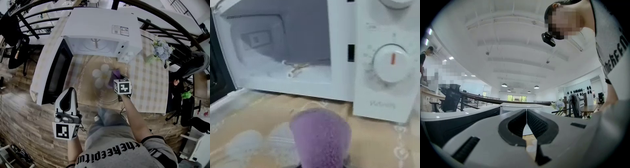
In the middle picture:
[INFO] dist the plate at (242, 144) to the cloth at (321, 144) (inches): 5.3
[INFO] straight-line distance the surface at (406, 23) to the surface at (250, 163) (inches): 9.0
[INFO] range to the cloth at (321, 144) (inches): 3.4
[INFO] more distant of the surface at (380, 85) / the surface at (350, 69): surface at (350, 69)
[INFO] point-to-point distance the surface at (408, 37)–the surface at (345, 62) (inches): 3.4
